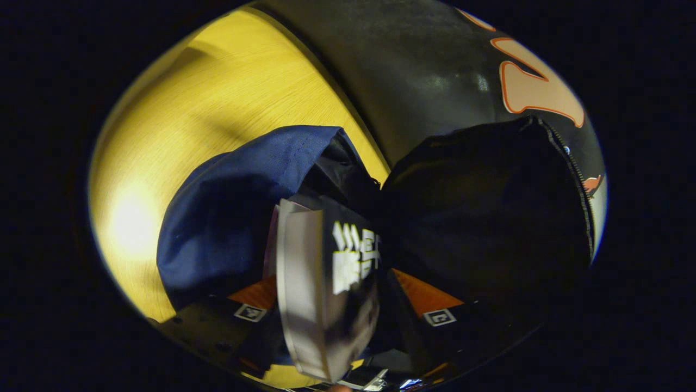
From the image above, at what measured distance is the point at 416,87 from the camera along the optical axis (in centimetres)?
26.9

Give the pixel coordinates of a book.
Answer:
(327, 283)

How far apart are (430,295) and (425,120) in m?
0.403

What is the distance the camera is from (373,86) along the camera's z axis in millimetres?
300

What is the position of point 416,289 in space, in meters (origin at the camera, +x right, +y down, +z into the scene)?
(0.043, 0.065, 0.093)

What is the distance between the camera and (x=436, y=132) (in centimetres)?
36.2

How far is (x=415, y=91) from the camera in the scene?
0.278m

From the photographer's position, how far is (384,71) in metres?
0.258

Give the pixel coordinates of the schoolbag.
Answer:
(234, 218)

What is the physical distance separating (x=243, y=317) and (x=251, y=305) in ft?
0.042

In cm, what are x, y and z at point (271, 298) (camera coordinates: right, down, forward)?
(-4.5, 6.3, 7.7)

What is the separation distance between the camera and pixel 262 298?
2.99 inches

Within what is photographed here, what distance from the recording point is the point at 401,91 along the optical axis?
0.288 metres

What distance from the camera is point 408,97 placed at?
11.72 inches
